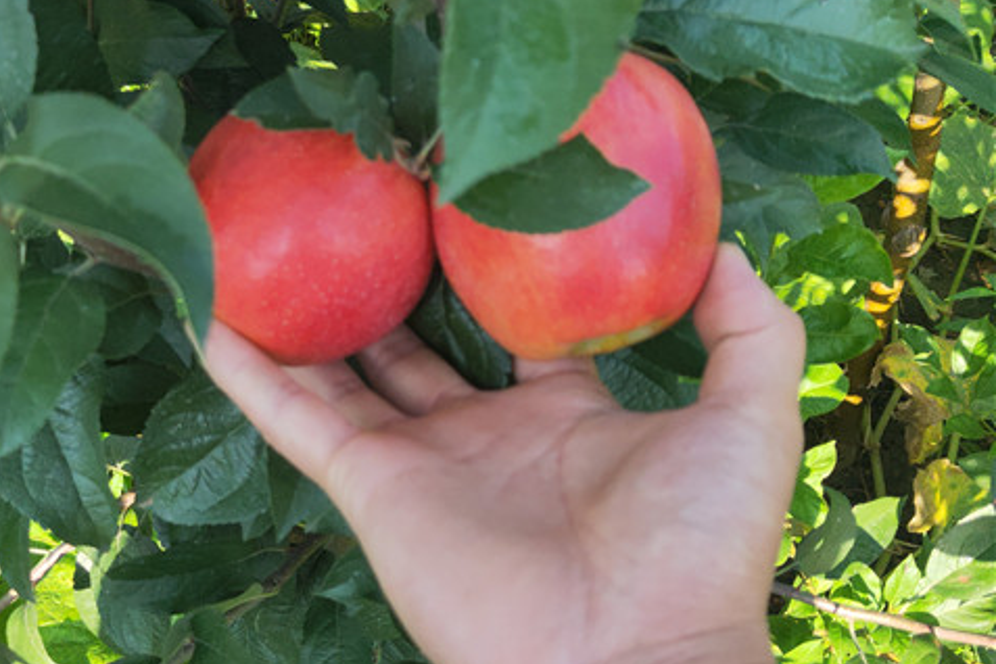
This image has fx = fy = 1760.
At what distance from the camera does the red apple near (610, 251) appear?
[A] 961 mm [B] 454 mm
[B]

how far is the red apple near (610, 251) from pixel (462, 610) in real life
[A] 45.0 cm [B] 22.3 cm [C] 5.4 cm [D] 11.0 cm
[D]

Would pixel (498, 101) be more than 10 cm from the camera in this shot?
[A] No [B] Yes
[B]

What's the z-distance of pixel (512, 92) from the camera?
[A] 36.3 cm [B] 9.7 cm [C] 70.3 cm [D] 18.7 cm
[A]

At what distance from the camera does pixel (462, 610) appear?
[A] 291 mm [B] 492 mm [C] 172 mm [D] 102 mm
[B]

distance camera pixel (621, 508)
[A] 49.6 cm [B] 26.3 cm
[A]

